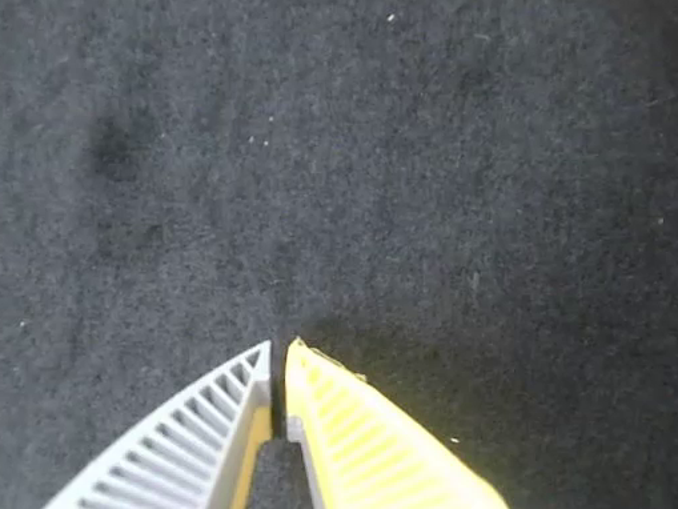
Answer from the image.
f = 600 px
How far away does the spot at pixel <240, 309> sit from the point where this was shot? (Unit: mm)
Its depth is about 138 millimeters.

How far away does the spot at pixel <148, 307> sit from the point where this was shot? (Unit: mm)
Its depth is about 139 millimeters.

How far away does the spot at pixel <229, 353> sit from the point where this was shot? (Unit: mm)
Its depth is about 137 millimeters.

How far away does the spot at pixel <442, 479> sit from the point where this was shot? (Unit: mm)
Its depth is about 86 millimeters.

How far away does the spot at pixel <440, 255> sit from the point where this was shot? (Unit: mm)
Its depth is about 137 millimeters.

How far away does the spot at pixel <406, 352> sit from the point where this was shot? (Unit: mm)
Its depth is about 135 millimeters.

